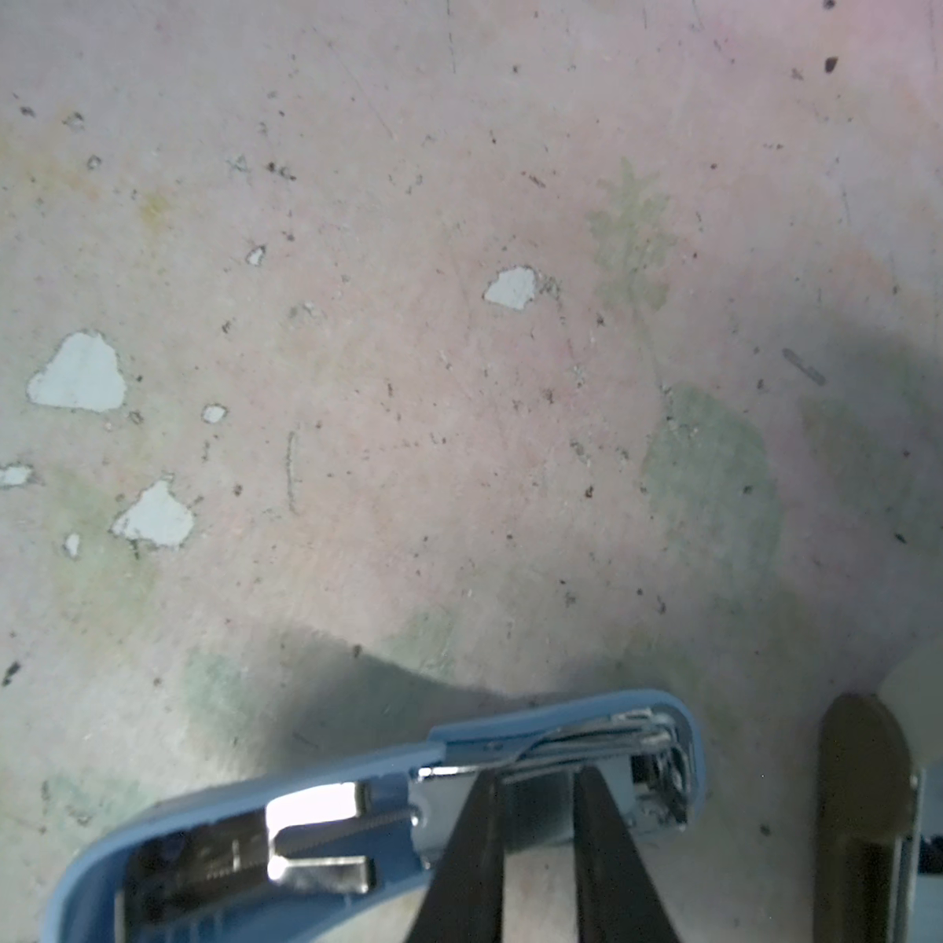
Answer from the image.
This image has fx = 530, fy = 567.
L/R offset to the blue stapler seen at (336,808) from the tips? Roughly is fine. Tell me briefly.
Approximately 36 millimetres left.
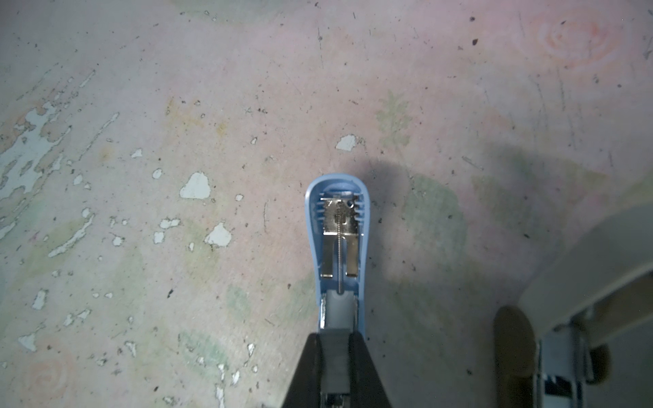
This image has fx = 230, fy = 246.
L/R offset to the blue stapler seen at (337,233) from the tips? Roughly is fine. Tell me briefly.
Approximately 4 millimetres right.
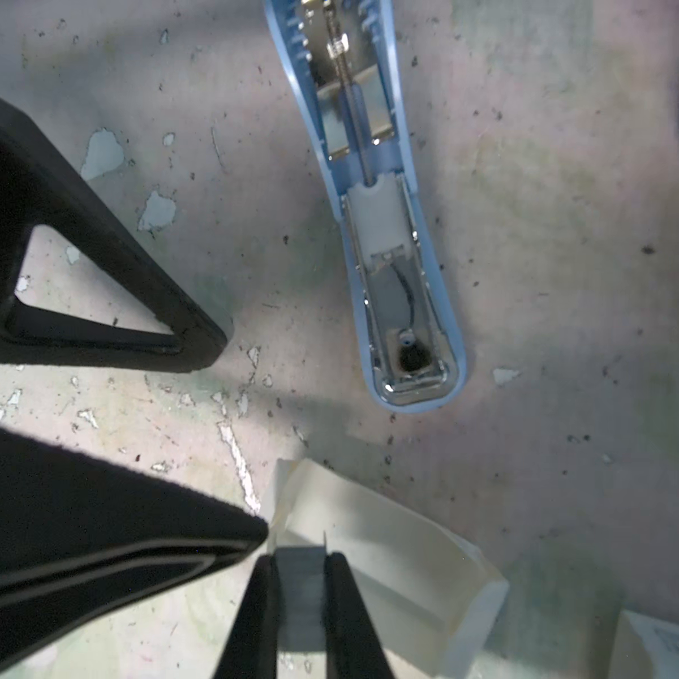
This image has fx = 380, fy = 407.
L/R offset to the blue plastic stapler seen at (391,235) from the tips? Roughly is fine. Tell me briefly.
Approximately 27 millimetres right.
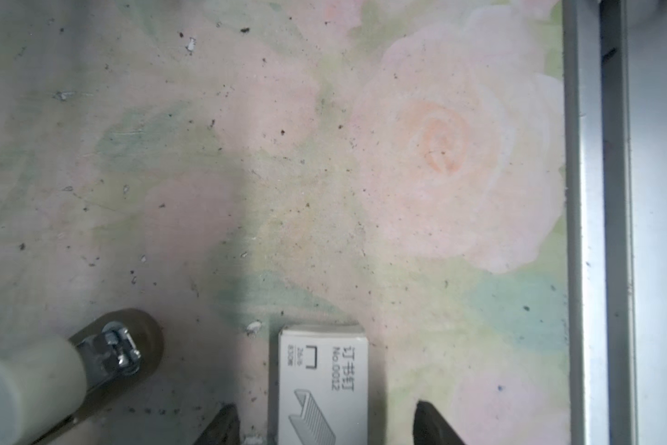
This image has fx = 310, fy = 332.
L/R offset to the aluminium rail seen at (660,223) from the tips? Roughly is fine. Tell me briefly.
Approximately 129 millimetres right.
